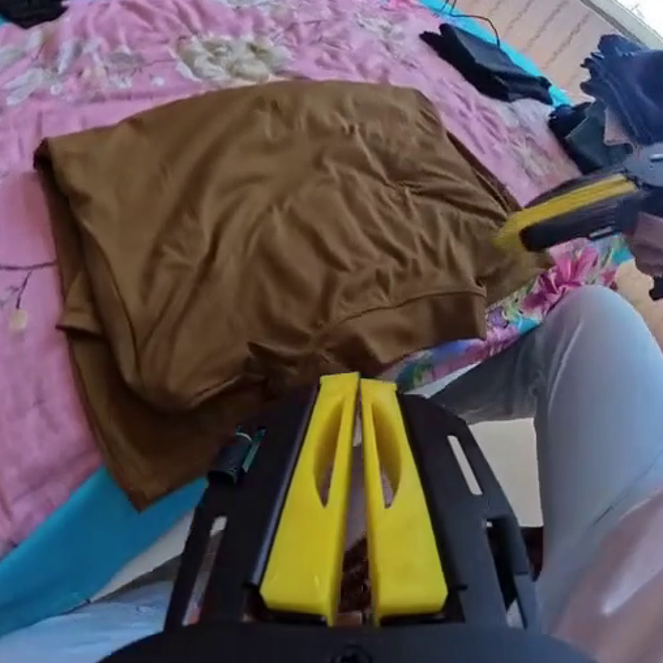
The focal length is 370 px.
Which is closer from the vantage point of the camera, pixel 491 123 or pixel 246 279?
pixel 246 279

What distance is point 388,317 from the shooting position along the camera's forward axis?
29.3 centimetres

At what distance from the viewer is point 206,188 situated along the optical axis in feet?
0.98

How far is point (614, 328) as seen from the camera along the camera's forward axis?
38.4 centimetres

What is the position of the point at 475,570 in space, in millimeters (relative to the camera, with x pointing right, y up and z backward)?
(27, -45, -57)

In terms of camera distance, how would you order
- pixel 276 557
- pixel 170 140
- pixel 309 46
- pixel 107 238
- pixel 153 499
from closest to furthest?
pixel 276 557 → pixel 153 499 → pixel 107 238 → pixel 170 140 → pixel 309 46

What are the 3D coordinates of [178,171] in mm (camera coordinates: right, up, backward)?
(-138, 144, -302)

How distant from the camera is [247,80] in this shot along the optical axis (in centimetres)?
41.7

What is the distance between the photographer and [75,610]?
0.649 ft

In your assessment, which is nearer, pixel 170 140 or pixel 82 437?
pixel 82 437

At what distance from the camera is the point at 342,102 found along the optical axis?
0.40 metres

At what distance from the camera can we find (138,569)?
0.720 ft

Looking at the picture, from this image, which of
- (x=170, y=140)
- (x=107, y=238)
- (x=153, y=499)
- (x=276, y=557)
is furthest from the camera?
(x=170, y=140)

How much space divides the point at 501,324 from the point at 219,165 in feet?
1.13

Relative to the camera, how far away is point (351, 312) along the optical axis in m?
0.29

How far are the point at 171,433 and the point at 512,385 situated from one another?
512 millimetres

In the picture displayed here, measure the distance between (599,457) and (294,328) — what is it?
0.32m

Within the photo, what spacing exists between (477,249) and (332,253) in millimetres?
165

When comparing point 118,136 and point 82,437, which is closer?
point 82,437

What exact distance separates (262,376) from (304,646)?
0.21 metres

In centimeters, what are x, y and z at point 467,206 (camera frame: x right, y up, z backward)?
(14.6, 14.0, -37.6)

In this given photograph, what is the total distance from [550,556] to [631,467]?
0.12 meters

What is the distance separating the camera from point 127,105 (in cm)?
35.3
